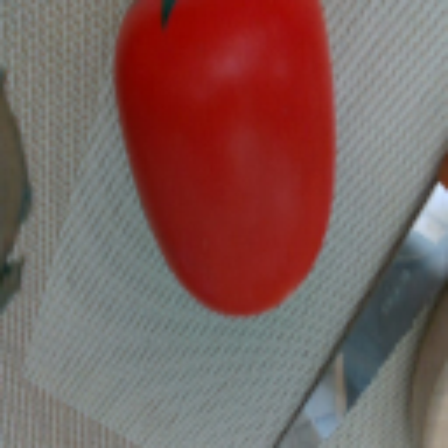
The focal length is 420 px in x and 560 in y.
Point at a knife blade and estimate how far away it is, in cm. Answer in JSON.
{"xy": [414, 274], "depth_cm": 13.1}
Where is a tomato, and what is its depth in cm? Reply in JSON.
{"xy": [225, 106], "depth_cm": 8.7}
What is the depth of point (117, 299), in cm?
13.8
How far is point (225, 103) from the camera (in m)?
0.086
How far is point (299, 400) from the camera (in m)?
0.153
